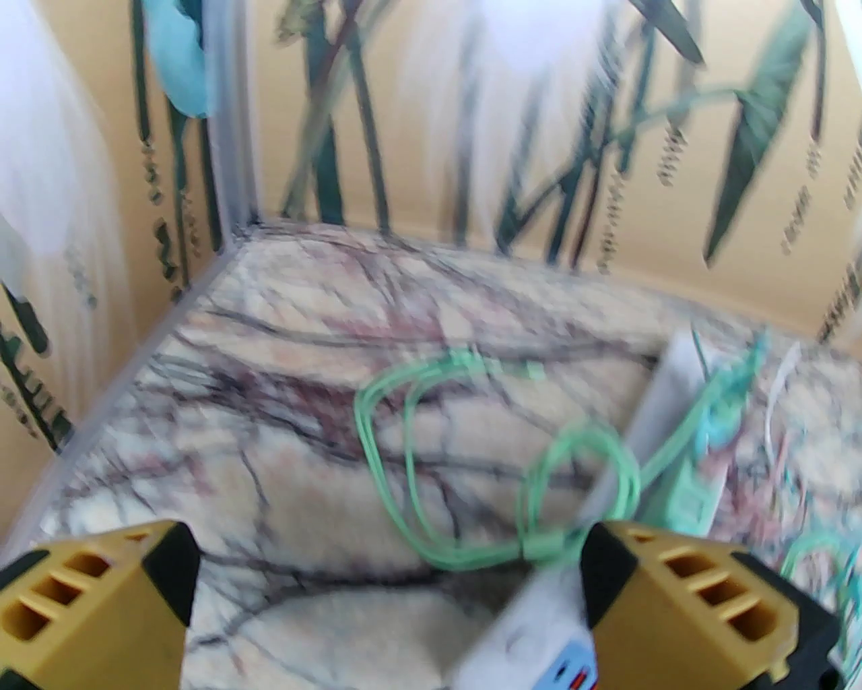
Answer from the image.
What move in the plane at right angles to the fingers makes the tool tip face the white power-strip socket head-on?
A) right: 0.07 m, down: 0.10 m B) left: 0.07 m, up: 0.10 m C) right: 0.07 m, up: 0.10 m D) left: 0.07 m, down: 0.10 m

A) right: 0.07 m, down: 0.10 m

